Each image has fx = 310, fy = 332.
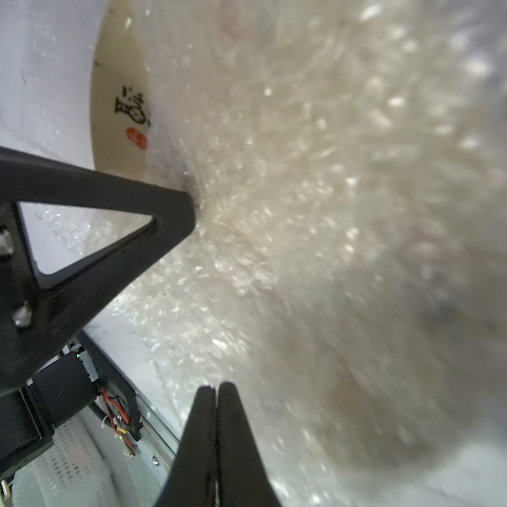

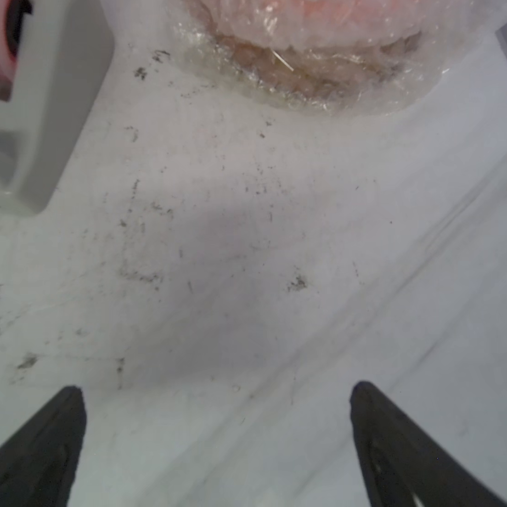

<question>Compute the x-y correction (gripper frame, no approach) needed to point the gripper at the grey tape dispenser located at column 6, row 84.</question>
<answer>0.093m left and 0.080m up in the gripper's own frame.</answer>
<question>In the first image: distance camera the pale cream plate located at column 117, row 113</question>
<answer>Depth: 0.133m.</answer>
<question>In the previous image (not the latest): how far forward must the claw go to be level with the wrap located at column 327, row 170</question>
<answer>Around 0.015m forward.</answer>
